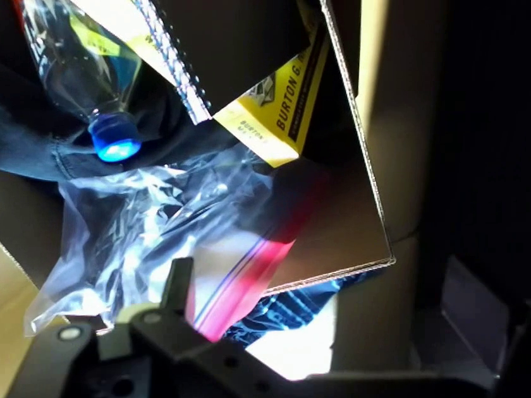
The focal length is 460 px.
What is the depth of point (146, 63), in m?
0.331
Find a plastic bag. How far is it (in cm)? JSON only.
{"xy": [205, 209], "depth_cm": 40.7}
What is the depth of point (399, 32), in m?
0.565
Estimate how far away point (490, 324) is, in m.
0.133
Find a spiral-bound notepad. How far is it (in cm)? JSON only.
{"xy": [228, 40], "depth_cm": 33.4}
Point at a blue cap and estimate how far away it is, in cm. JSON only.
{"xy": [113, 130], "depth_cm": 31.4}
